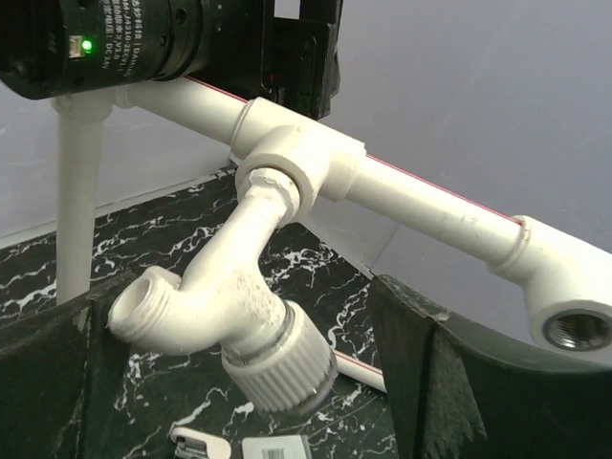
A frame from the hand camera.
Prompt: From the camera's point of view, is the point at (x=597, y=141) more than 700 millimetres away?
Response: no

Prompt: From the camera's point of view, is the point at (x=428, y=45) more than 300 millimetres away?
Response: yes

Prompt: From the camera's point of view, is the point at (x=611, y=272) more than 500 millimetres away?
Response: no

